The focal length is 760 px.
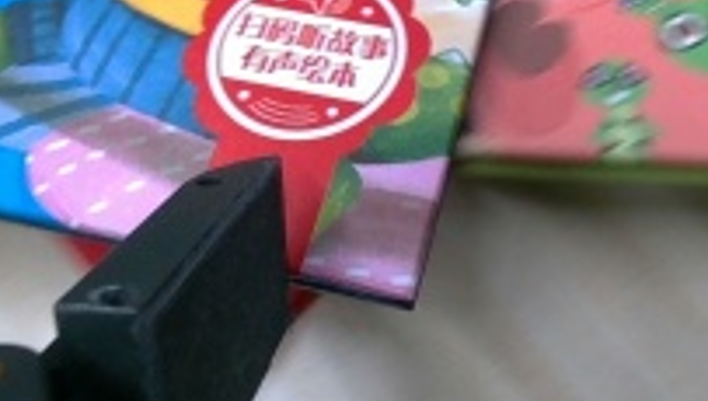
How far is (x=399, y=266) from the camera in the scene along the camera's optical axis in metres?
0.096

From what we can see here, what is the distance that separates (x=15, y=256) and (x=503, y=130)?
0.101 metres

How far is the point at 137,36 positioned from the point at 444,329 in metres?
0.071

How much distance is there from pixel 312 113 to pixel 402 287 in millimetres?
27

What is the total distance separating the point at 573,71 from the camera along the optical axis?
0.118 metres

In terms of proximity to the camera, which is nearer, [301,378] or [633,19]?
[633,19]

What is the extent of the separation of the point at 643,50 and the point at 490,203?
0.043m

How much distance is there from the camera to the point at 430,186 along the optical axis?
0.323 feet

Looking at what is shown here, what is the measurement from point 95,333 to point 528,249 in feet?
0.305

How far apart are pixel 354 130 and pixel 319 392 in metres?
0.056

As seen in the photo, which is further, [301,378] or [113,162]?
[301,378]

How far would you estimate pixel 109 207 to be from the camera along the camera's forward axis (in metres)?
0.103

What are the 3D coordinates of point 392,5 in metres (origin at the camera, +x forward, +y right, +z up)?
(0.110, 0.006, 0.029)

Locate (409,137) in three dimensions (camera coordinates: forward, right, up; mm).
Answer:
(101, 8, 8)

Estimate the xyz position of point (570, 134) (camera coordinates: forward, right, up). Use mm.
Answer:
(114, 34, 10)

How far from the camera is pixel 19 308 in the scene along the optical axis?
15.5cm

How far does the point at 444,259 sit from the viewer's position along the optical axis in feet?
0.470

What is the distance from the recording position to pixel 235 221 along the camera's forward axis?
7.8 cm

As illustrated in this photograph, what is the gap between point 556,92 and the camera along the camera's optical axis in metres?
0.117

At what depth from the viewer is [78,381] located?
0.215 ft
